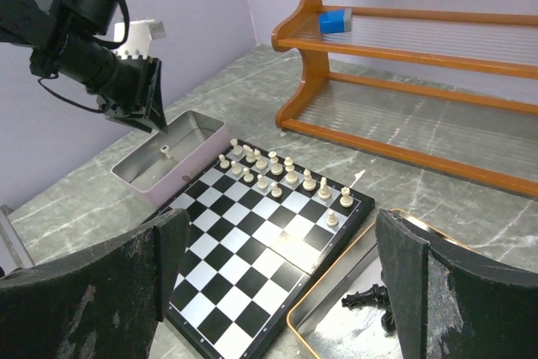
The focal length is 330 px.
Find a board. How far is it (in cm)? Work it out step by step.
Pixel: (264, 247)
Opposite edges: (176, 328), (299, 165)
Size in pixels = √((299 - 176)² + (328 - 165)²) = 204 px
Actual size ≈ 28.3 cm
Depth = focal length × actual size / size in pixels = 330 × 28.3 / 204 = 45.8 cm
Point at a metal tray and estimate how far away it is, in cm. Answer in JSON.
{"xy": [337, 332], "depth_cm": 35.7}
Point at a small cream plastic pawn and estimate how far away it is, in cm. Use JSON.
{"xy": [277, 192], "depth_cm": 48.6}
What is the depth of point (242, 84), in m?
0.77
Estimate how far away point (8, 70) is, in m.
0.55
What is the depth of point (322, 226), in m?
0.44
